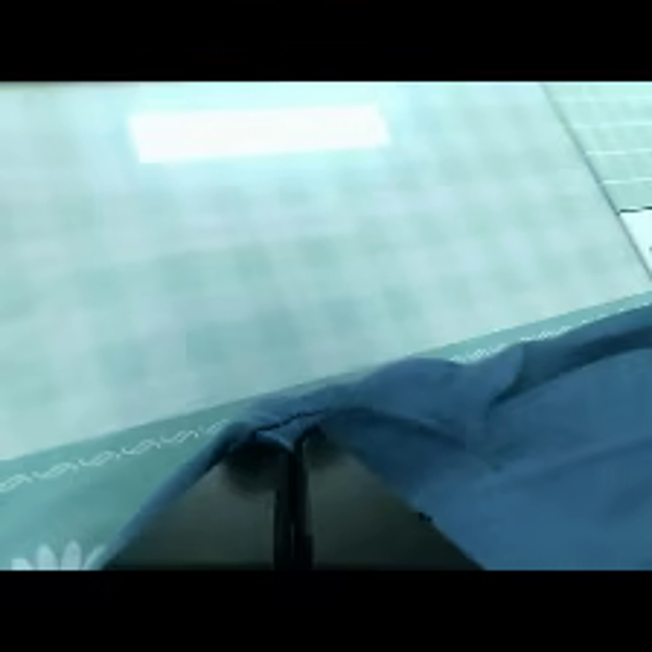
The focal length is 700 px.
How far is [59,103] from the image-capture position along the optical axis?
2.162ft

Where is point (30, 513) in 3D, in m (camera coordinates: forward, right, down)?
(0.511, -0.200, 0.129)

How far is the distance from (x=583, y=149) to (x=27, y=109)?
698mm

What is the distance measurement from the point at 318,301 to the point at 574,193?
0.42 m

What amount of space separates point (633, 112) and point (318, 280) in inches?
24.71

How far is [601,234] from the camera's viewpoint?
2.920ft

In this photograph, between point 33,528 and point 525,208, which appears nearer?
point 33,528

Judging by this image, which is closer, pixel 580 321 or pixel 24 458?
pixel 24 458

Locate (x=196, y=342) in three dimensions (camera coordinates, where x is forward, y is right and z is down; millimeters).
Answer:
(620, -95, 4)

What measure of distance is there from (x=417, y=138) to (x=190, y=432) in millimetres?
457

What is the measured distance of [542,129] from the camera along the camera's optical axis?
0.92m

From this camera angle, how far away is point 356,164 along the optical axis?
77.5cm

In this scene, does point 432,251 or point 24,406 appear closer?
point 24,406

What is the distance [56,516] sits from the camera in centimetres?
51.7

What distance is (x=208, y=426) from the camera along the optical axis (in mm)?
593

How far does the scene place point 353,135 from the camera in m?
0.79

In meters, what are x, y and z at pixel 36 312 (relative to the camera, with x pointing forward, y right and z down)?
(0.576, -0.220, -0.020)

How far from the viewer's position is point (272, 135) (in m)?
0.74

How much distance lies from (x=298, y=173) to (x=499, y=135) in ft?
0.99

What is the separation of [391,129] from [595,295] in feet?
1.03

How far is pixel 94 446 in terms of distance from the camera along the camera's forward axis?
54.9 centimetres
